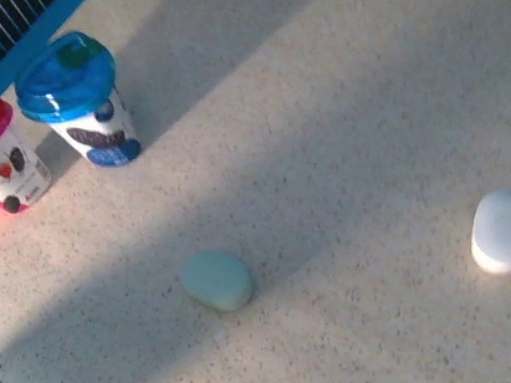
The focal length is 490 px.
### Does the white case located at (x=506, y=230) appear to the left or to the right of the mint case located at (x=218, y=280) in the frame?
Right.

### Is the mint case located at (x=218, y=280) too big across to fit between gripper fingers set to 10 centimetres? Answer yes or no.
No.

